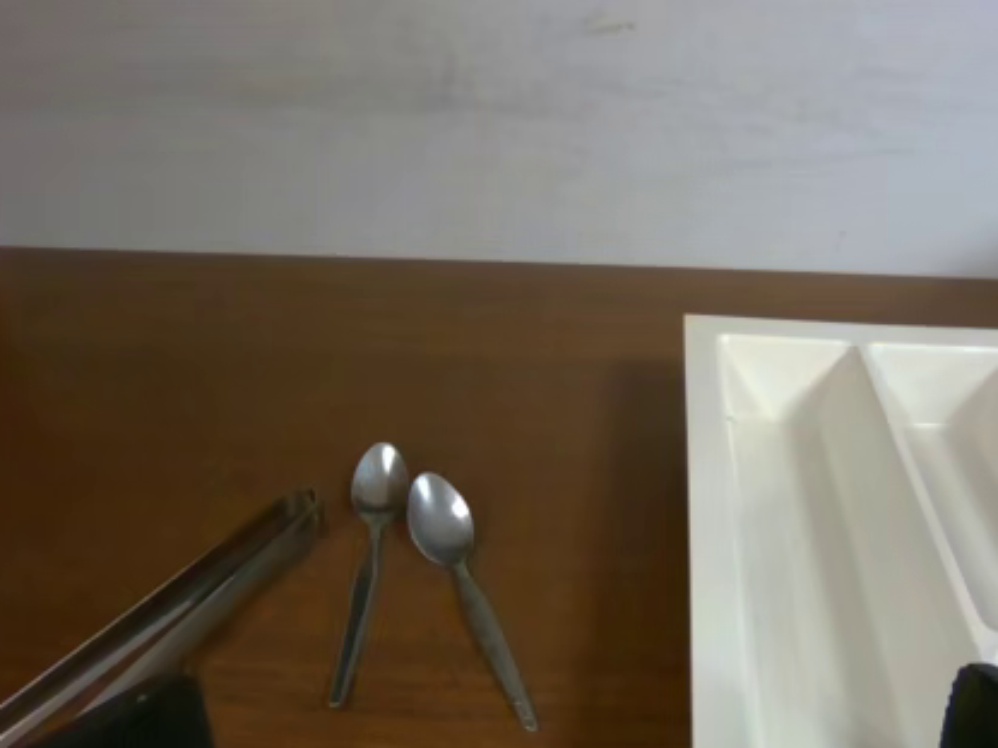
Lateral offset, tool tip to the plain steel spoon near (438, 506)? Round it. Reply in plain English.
The left/right gap between the gripper fingers and the plain steel spoon near (438, 506) measures 6 centimetres to the left.
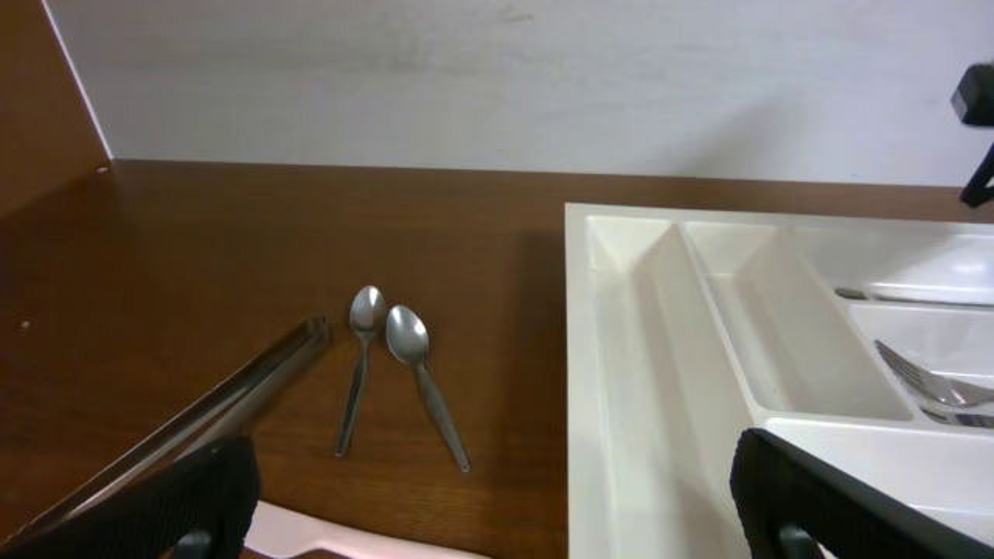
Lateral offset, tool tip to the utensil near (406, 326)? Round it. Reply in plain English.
The left/right gap between the gripper fingers and the utensil near (406, 326) measures 6 centimetres to the left.
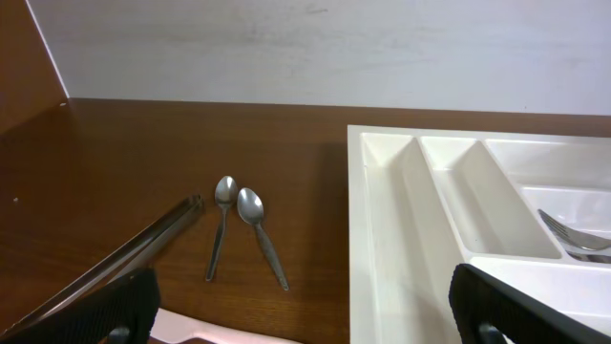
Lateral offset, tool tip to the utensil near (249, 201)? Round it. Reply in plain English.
The left/right gap between the gripper fingers and the utensil near (249, 201) measures 6 centimetres to the left.
